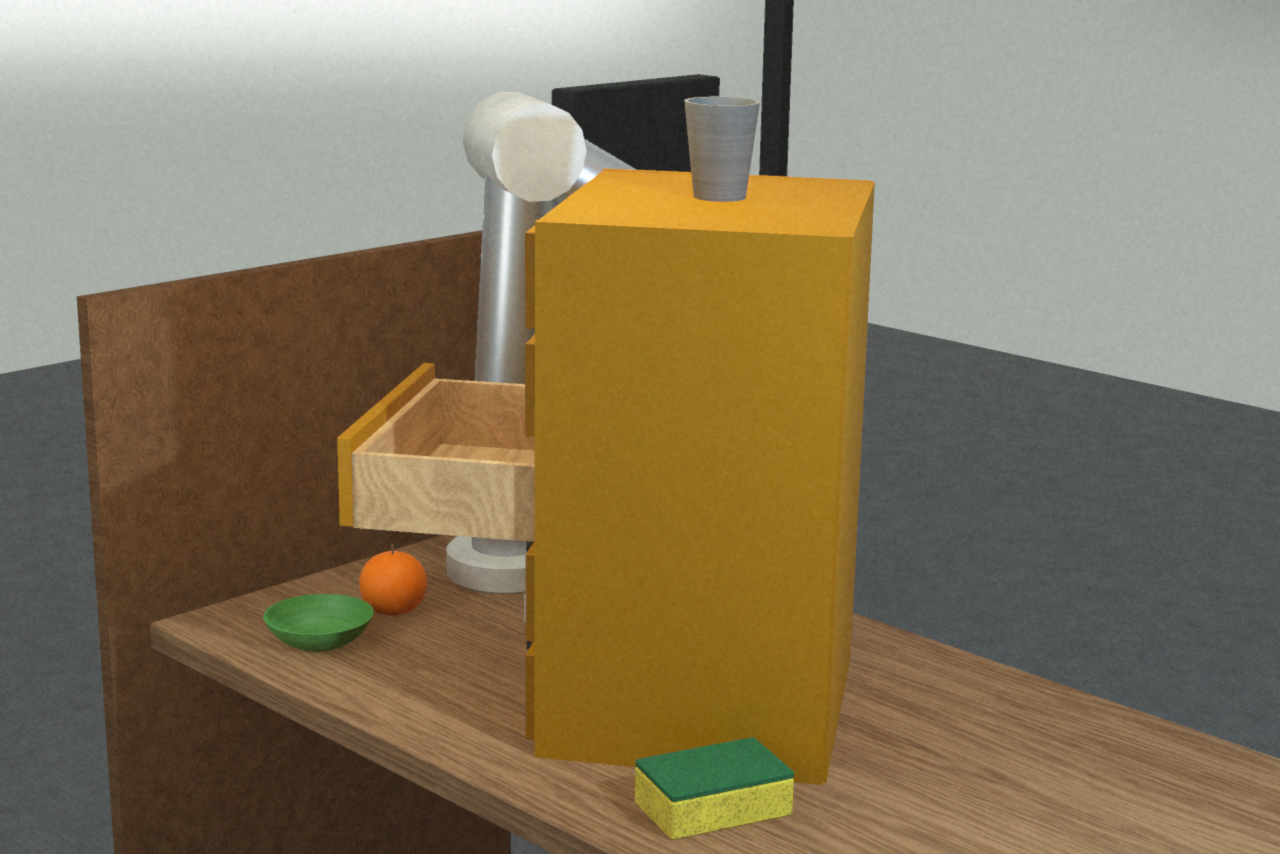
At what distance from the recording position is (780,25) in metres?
4.895

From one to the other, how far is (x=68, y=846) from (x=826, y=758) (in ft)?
6.765

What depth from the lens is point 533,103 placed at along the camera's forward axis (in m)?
1.985

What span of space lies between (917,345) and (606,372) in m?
5.366

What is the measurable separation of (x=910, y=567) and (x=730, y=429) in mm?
3186

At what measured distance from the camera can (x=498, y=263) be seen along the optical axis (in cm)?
203.8

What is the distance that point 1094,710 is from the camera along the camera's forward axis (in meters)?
1.846

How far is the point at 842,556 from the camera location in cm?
170.6

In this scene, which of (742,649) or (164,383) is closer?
(742,649)

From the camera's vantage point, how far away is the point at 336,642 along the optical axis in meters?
1.929

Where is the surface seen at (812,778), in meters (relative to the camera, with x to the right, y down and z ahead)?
(0.150, 0.306, 1.688)

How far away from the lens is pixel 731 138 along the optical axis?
1681 millimetres

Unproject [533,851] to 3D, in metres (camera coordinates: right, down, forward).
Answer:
(-0.184, 0.734, 3.352)

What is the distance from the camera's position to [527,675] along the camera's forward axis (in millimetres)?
1724

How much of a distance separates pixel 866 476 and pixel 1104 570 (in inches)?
34.49

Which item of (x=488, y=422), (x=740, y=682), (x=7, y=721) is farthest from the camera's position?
(x=7, y=721)

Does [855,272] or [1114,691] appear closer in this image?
[855,272]
